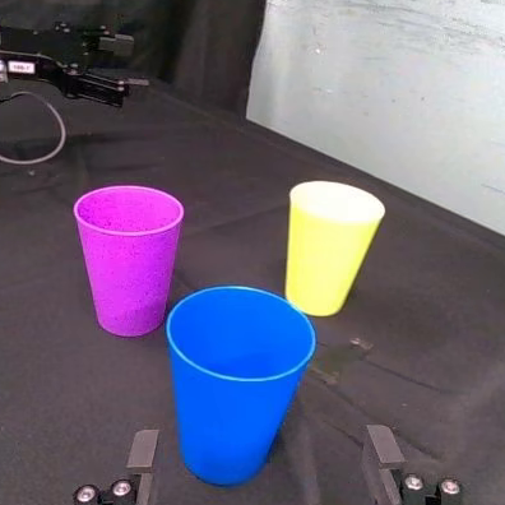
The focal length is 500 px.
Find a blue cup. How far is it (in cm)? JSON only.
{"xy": [239, 383], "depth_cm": 18.9}
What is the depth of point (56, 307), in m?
0.342
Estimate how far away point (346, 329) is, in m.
0.357
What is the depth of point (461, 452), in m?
0.277
